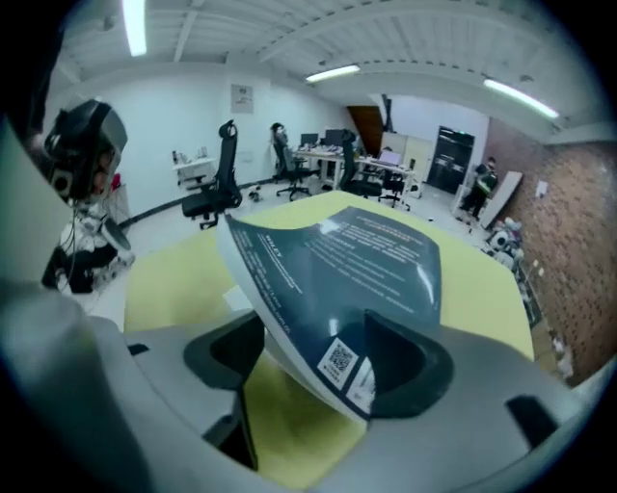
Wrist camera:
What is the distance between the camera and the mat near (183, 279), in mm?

about 163 mm

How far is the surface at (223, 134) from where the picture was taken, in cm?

about 102.3 cm

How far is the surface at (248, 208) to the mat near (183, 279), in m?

about 2.146 m

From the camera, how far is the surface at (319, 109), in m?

about 3.278 m

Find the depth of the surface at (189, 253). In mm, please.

about 206 mm

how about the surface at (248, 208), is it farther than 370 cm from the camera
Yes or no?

no

